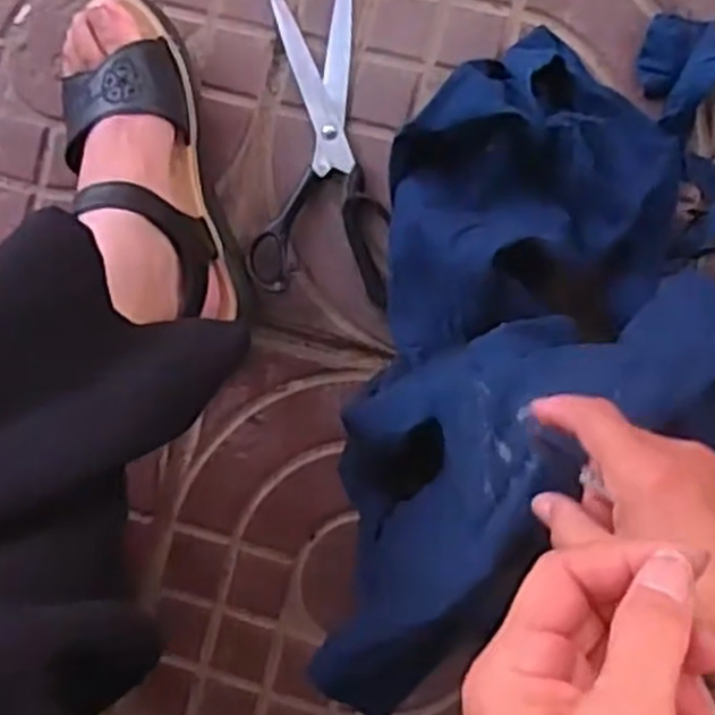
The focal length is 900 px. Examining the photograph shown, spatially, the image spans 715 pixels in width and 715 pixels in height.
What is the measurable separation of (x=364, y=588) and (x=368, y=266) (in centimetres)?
21.2

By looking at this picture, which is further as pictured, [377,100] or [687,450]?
[377,100]

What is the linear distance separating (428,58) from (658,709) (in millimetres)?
457

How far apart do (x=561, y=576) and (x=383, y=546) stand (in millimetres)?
249

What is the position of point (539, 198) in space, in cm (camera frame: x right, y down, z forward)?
(11.5, -10.0, 55.9)

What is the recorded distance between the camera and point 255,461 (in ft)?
2.16

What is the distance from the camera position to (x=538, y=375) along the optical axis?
50.0cm

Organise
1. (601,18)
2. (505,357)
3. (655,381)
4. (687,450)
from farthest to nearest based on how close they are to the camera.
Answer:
(601,18) → (505,357) → (655,381) → (687,450)

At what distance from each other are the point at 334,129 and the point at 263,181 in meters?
0.07

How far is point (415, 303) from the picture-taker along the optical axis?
22.28 inches

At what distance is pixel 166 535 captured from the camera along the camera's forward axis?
670 mm

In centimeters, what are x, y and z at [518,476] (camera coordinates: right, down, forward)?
(8.3, 6.0, 47.0)

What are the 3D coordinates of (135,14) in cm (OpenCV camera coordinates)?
(-14.5, -22.5, 58.0)

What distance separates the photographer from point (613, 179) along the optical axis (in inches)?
21.83

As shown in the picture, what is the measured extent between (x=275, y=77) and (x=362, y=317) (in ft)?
0.58

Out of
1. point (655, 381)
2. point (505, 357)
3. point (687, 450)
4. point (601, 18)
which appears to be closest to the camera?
point (687, 450)

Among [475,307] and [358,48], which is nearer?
[475,307]

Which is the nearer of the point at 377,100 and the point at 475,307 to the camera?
the point at 475,307

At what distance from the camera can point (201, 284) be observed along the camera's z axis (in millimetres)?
582

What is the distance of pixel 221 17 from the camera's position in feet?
2.04

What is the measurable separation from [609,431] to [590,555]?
102 mm

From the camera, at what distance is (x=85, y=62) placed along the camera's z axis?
0.58m

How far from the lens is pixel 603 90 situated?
57.4cm
